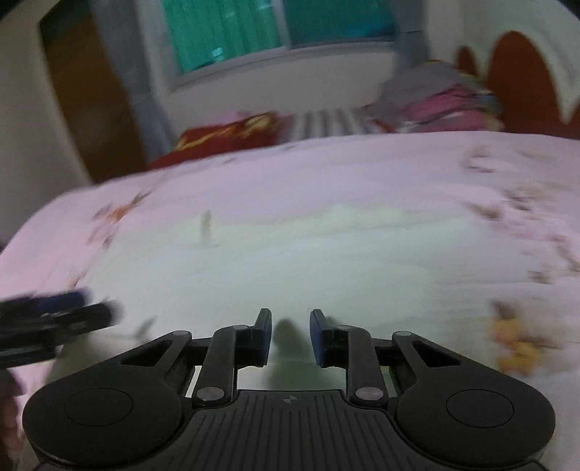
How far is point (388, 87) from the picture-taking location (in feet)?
4.052

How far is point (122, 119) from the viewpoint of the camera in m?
1.596

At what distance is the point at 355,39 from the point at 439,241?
1752 mm

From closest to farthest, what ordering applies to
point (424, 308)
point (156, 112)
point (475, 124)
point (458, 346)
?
point (458, 346) → point (424, 308) → point (475, 124) → point (156, 112)

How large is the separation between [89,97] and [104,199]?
195.2 cm

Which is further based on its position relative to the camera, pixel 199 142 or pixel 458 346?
pixel 199 142

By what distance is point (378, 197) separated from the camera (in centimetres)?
27.1

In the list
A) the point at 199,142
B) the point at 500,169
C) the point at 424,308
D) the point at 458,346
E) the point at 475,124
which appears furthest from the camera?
the point at 199,142

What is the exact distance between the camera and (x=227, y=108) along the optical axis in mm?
1621

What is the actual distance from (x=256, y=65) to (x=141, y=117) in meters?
0.870

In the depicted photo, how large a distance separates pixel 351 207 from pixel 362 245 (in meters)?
0.058

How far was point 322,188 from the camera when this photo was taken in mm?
301

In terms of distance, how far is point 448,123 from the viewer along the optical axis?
2.988 ft

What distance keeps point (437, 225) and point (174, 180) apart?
39.2 cm

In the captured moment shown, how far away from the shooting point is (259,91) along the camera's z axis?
1.542m

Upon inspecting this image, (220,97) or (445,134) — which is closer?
(445,134)

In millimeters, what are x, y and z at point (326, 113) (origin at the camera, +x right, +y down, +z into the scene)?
(216, -842, 1498)

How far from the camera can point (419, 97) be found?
0.999m

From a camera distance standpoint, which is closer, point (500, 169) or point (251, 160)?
point (500, 169)

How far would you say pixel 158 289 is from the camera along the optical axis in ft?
0.751

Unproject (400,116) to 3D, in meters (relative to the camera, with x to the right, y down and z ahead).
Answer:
(0.511, -0.628, 1.077)

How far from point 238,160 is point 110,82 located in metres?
1.946

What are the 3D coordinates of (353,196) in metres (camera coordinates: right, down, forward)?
(0.068, -0.059, 0.280)
